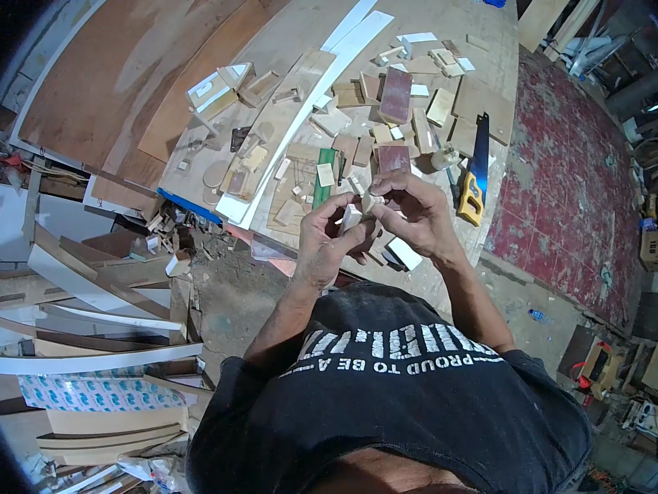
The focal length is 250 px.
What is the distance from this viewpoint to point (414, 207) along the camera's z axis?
319 mm

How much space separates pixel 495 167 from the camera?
0.719m

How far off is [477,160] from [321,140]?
20.01 inches

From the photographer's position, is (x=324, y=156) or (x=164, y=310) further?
(x=164, y=310)

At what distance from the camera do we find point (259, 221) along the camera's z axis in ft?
2.448

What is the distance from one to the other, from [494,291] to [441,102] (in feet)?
4.122

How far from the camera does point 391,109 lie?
686mm

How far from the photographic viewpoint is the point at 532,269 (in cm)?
130.0

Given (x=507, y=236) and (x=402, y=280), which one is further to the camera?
(x=507, y=236)

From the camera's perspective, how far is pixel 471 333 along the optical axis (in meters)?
0.336

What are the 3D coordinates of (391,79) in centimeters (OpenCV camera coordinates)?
(19.8, -56.8, 69.7)

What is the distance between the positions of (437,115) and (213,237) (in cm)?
139.2

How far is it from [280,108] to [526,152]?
1.632 metres

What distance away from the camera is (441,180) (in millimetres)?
732

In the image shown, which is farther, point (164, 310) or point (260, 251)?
point (164, 310)

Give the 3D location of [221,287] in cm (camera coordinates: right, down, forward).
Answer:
(-68.5, 24.9, 149.0)

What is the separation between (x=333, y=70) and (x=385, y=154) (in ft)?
1.217

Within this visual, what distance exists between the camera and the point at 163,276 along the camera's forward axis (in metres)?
1.420

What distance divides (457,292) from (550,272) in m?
1.709

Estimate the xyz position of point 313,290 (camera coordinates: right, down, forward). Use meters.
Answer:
(-0.020, 0.057, 0.331)

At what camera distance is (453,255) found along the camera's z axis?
0.959 feet
